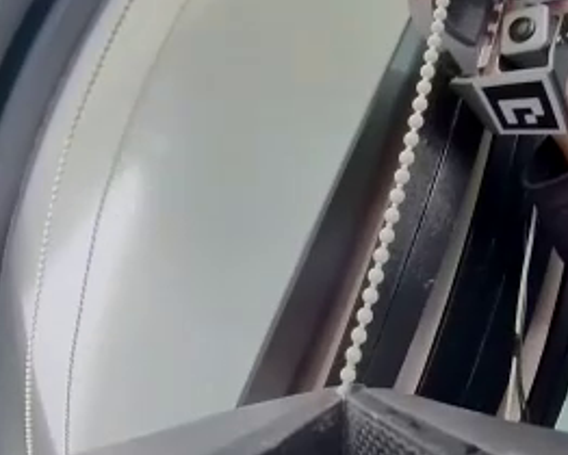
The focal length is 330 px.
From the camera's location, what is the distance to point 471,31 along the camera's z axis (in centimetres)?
15.8

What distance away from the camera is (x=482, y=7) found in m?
0.153

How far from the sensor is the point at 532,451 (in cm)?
5.3

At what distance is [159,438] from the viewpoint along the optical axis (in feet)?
0.246

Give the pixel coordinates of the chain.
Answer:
(397, 187)

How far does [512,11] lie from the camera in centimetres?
14.7

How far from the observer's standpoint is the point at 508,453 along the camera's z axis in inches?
2.18

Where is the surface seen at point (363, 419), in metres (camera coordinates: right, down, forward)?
(0.023, 0.059, 0.088)

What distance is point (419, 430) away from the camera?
7.3 cm

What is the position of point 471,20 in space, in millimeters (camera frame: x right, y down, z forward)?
(108, -126, 157)

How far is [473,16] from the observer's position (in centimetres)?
15.6
